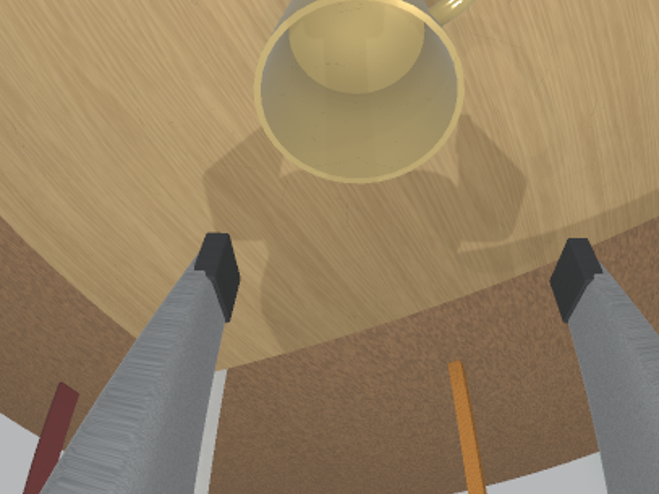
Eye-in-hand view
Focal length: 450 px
A straight line from the spot at (x=310, y=327) to the mug at (x=365, y=70) would be 0.280 meters long.
The spot at (x=174, y=303) and the spot at (x=394, y=217) are 0.279 meters apart.
A string stretched from the spot at (x=368, y=247) to the spot at (x=348, y=430) would measure 2.585 meters.
